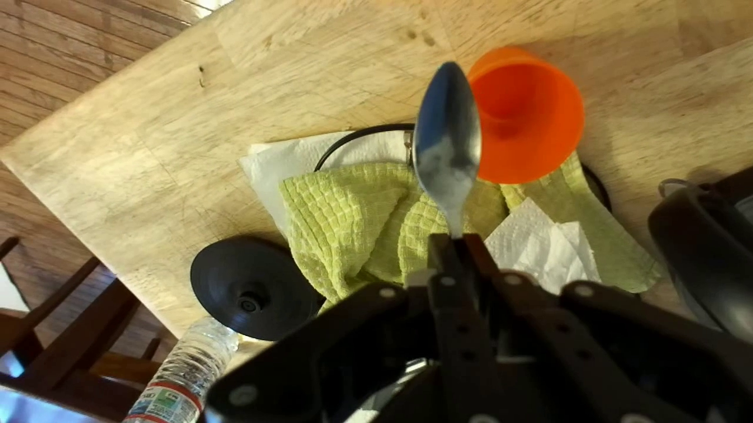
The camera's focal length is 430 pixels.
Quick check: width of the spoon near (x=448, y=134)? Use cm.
About 2.4 cm, judging by the image.

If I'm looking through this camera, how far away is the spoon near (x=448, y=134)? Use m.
About 0.151 m from the camera.

